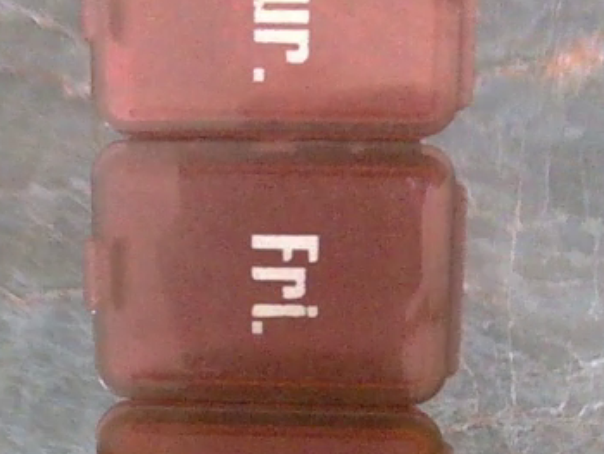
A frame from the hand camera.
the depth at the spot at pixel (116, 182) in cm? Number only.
7.2
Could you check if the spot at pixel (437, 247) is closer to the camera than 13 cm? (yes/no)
Yes
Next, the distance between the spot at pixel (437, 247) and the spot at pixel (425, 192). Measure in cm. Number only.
0.6
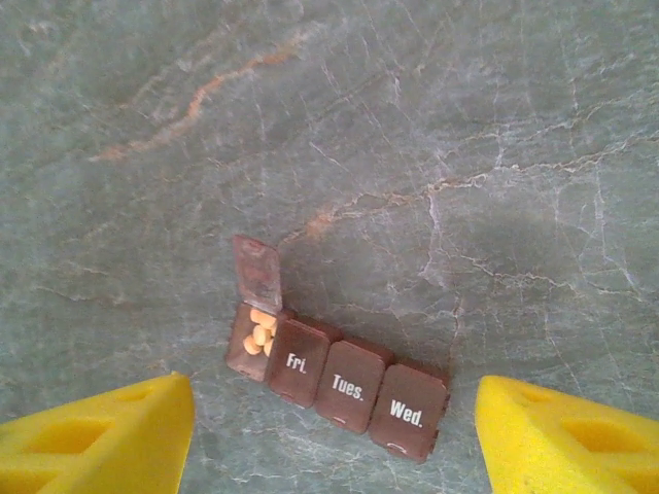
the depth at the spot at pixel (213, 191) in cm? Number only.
24.5
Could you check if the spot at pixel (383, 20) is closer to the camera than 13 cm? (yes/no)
No
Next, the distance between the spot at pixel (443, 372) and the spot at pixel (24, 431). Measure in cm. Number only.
16.6
